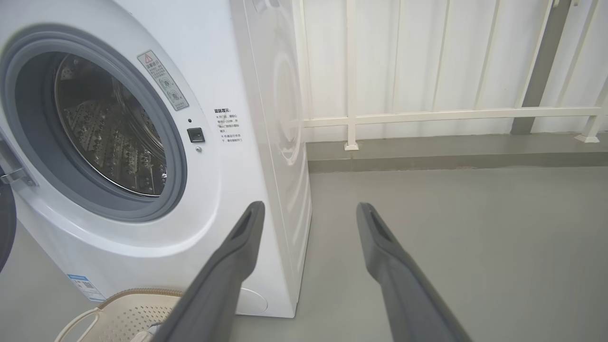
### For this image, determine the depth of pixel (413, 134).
Close to 50.8 inches.

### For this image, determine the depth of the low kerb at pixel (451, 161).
Close to 42.1 inches.

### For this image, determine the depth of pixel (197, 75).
Close to 11.3 inches.

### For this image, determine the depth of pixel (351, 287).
Close to 24.5 inches.

